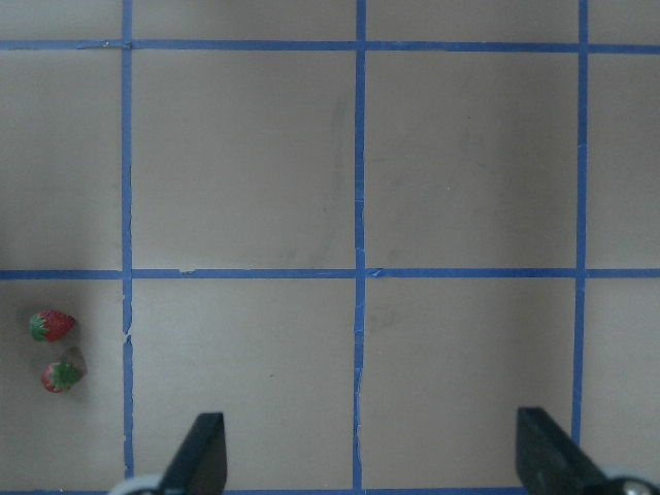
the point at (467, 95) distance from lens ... 49.7 cm
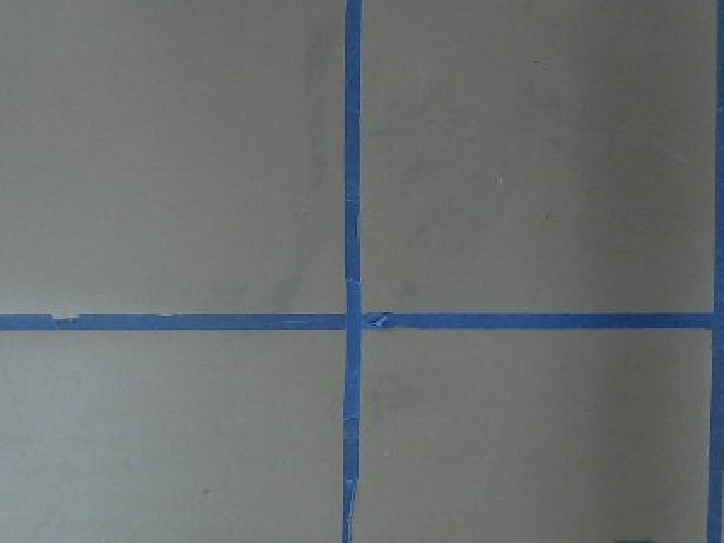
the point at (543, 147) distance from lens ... 50.8 cm
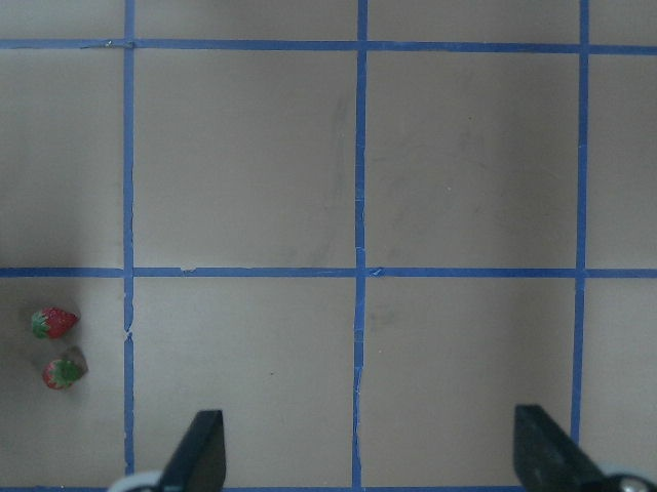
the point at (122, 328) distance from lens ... 50.1 cm
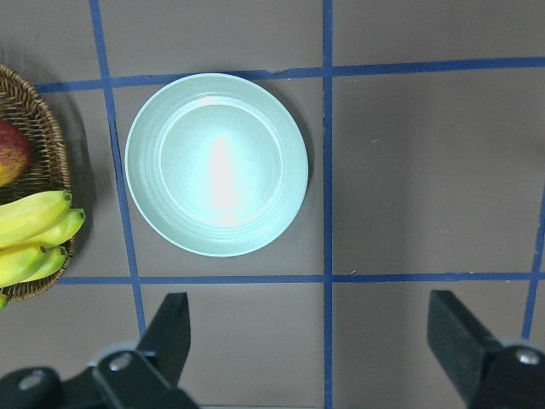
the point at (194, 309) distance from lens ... 50.0 cm
